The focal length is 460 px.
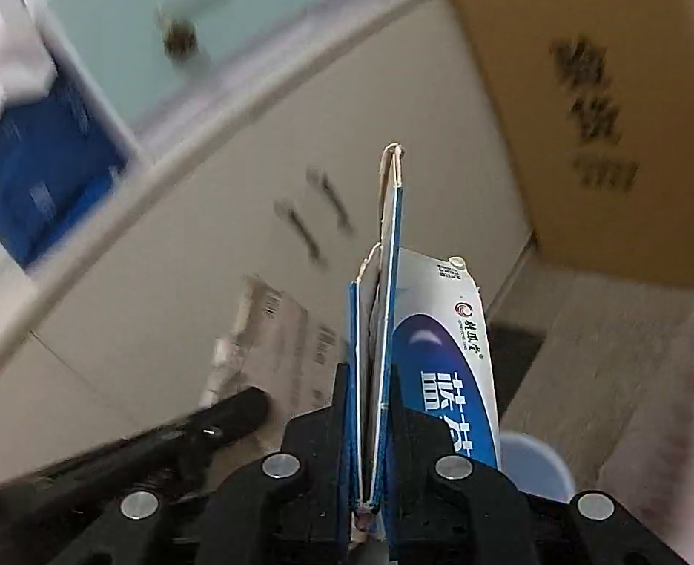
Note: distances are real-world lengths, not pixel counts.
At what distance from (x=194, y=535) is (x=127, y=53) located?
0.633 m

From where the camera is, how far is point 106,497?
0.313 ft

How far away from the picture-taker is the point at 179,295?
1.781ft

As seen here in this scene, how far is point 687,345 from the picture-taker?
0.183 m

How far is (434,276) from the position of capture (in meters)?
0.159

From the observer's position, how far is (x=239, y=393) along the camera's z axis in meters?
0.190

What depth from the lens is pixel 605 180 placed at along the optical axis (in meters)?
0.823

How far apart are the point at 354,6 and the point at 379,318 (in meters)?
0.805

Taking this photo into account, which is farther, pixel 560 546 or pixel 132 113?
pixel 132 113

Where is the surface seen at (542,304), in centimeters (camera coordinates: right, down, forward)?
(47.7, 5.8, 104.9)

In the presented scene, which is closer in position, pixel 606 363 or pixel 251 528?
pixel 251 528

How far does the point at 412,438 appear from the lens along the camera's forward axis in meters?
0.094

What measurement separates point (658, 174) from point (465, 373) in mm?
850

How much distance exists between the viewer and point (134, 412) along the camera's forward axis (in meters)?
0.525

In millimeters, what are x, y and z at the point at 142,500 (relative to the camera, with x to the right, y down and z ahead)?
(-37, 40, 71)

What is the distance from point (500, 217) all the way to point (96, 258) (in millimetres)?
846

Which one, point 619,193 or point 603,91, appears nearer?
point 603,91

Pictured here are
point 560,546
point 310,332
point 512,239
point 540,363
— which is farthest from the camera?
point 512,239

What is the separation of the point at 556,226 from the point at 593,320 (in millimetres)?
244

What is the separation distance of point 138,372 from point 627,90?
887 mm

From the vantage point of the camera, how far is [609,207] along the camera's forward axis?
2.826 ft

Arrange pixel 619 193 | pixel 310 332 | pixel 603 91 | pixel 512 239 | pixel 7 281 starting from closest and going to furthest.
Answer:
1. pixel 310 332
2. pixel 7 281
3. pixel 603 91
4. pixel 619 193
5. pixel 512 239

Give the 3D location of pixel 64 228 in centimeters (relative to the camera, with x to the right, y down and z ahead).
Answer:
(-40.5, -7.3, 56.2)
